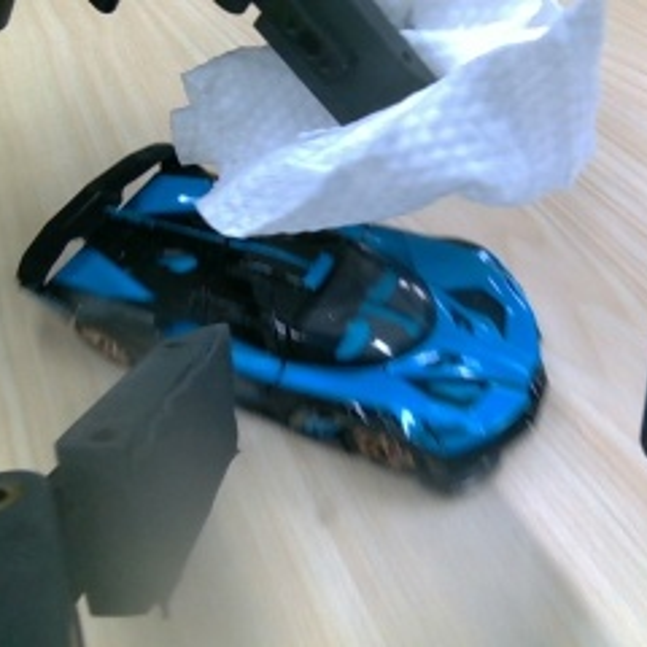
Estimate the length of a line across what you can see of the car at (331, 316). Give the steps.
True span ≈ 15.5 cm
Endpoints: (61, 210), (540, 399)
Apparent span = √((540 - 61)² + (399 - 210)²) = 515 px
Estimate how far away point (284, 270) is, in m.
0.157
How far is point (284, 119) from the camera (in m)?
0.144
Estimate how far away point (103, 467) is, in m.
0.062
